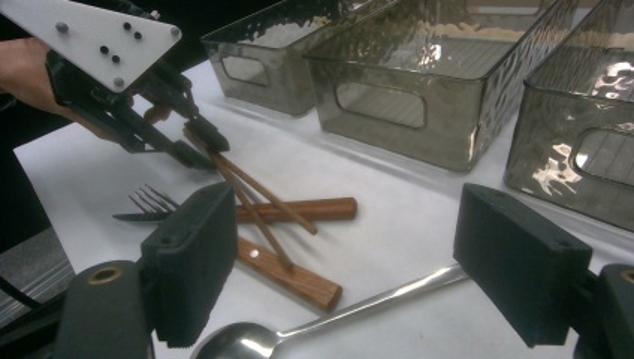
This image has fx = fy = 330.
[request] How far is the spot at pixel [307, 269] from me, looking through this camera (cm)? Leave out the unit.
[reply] 19.6
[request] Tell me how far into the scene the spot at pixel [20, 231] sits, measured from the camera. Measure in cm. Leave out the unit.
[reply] 100.9
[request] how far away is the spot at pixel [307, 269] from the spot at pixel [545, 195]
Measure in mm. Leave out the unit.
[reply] 157
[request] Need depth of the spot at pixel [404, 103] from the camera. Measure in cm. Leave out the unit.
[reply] 32.6
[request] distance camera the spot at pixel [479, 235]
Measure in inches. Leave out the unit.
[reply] 3.5
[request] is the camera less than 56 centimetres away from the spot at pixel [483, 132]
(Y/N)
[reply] Y
